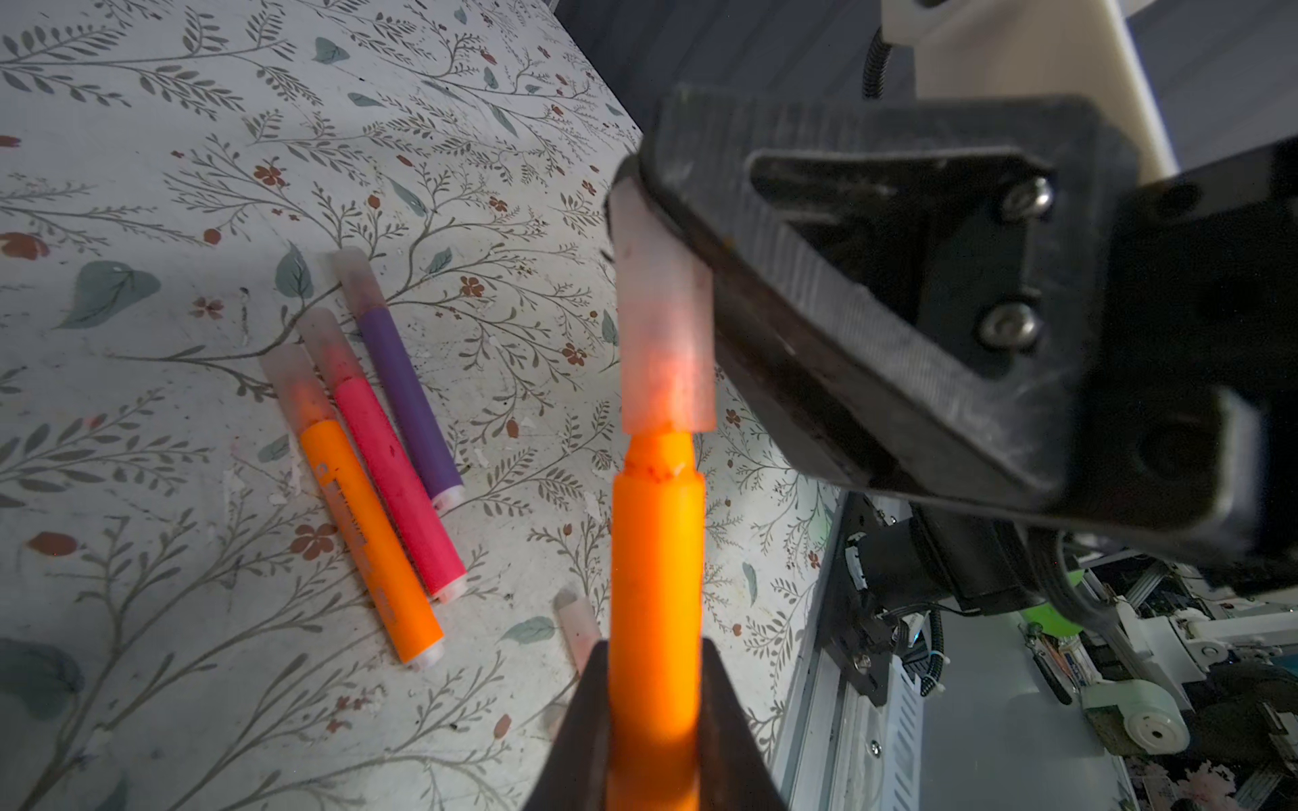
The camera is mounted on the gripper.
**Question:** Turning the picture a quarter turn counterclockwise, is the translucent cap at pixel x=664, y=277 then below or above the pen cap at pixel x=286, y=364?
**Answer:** Above

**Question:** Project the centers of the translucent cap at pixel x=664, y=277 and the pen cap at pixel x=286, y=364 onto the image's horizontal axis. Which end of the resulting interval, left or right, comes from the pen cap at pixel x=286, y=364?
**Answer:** Left

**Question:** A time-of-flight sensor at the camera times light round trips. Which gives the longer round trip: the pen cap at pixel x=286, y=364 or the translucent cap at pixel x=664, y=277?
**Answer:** The pen cap

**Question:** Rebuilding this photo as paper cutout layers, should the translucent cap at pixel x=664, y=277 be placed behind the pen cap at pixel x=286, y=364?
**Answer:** No

